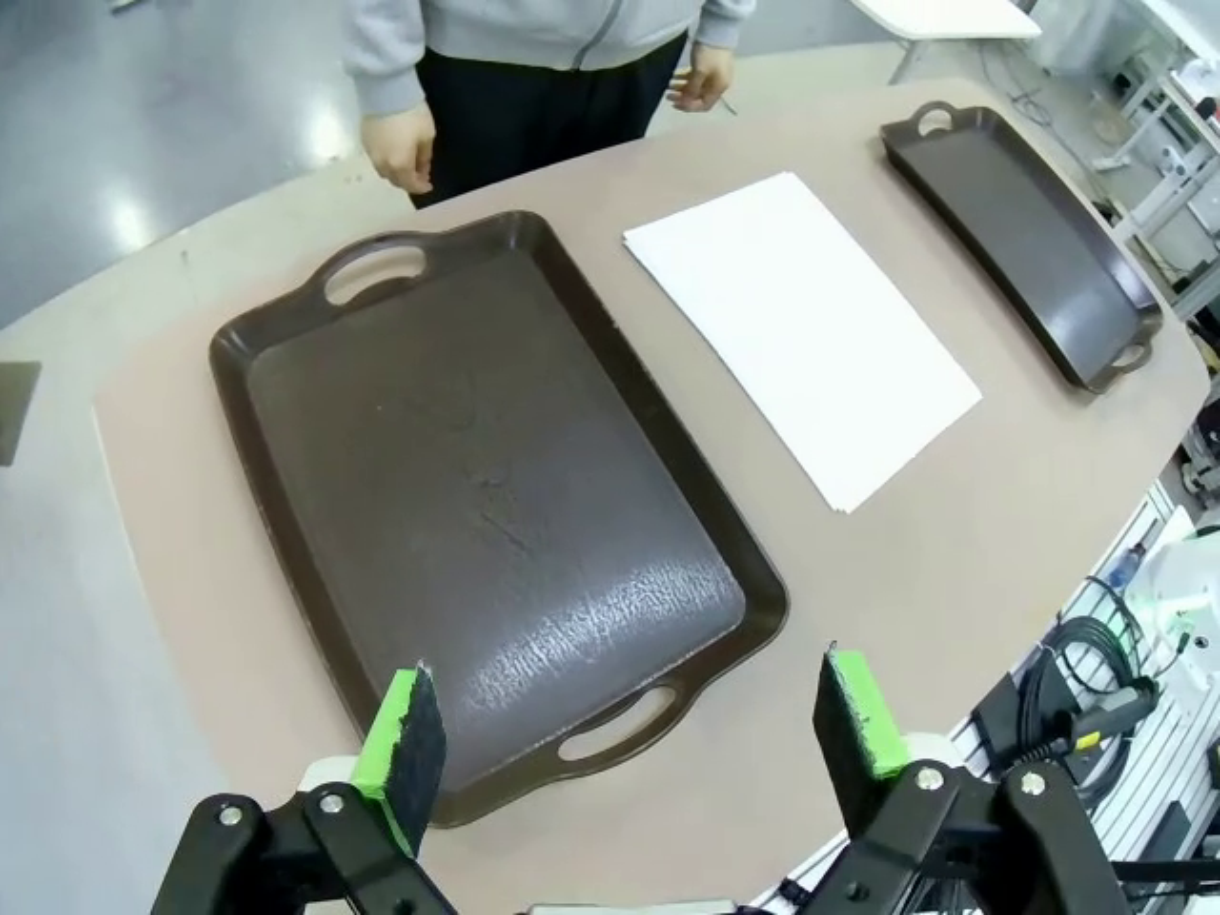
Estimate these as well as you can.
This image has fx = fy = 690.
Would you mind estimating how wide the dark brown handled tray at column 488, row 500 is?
About 28.8 cm
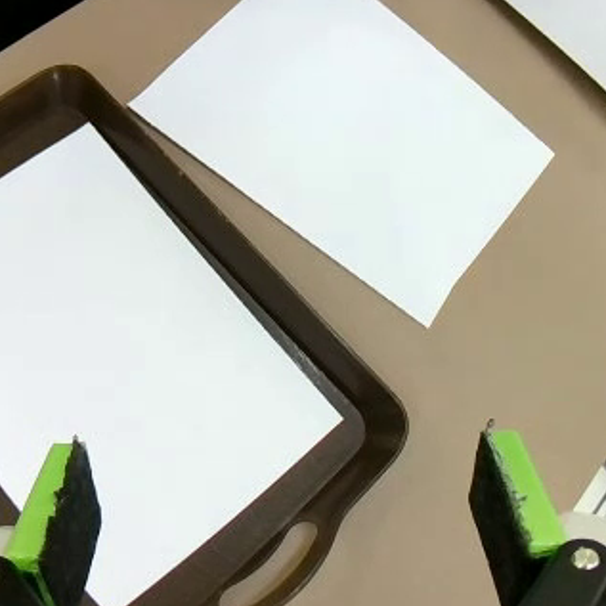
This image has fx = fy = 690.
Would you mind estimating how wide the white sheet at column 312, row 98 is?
About 30.2 cm
